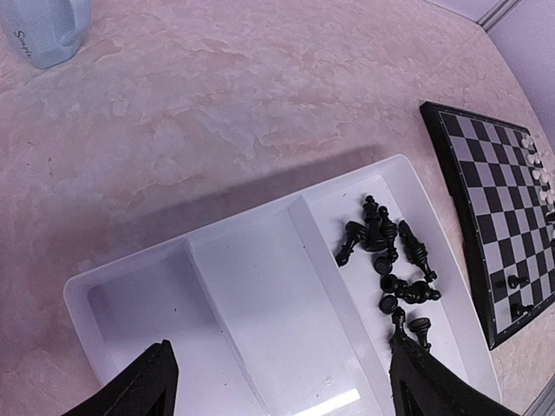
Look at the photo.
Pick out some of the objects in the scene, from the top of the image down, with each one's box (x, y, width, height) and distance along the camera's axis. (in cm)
- black and white chessboard: [421, 102, 134, 247]; 30.8 cm
- white chess piece: [521, 134, 12, 15]; 37.3 cm
- white divided tray: [64, 155, 436, 261]; 20.0 cm
- black chess piece: [362, 196, 25, 56]; 22.9 cm
- black chess piece: [378, 206, 21, 57]; 23.5 cm
- black chess piece: [398, 220, 39, 63]; 24.0 cm
- black chess piece: [335, 221, 32, 46]; 22.8 cm
- black chess piece: [374, 256, 19, 20]; 22.8 cm
- black chess piece: [380, 274, 28, 24]; 23.0 cm
- black chess piece: [507, 275, 23, 14]; 26.1 cm
- black chess piece: [403, 281, 38, 23]; 22.8 cm
- black chess piece: [378, 295, 20, 20]; 22.1 cm
- black chess piece: [511, 303, 23, 16]; 25.6 cm
- black chess piece: [392, 307, 16, 30]; 21.8 cm
- black chess piece: [408, 317, 23, 35]; 21.8 cm

